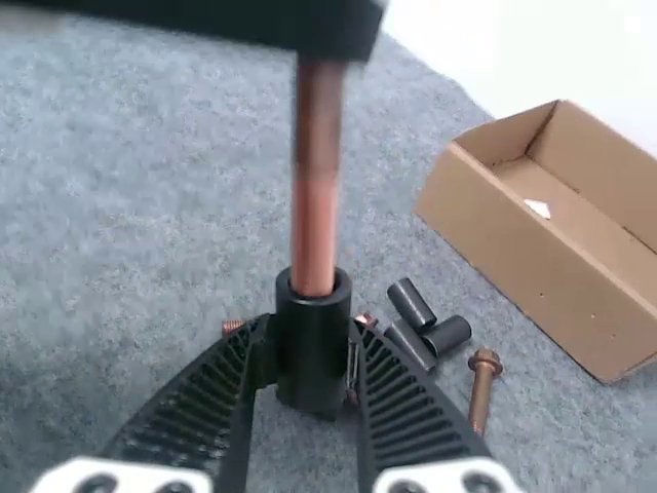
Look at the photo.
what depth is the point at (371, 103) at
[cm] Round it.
47

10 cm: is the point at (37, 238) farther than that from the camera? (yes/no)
yes

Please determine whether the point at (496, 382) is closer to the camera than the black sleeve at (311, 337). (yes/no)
no

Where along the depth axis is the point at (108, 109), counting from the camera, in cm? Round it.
36

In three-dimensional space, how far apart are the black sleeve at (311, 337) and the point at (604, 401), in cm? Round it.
27

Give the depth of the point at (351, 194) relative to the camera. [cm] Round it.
37

